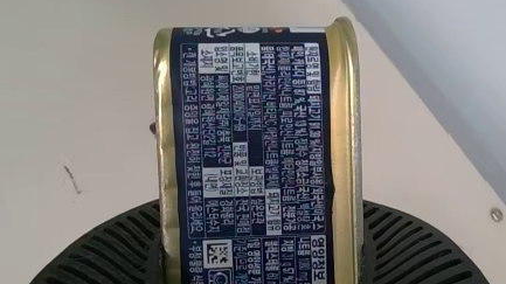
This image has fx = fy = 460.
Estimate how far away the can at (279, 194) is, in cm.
10.1
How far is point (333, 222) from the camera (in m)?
0.103
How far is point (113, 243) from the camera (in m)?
0.102
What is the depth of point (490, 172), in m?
0.525
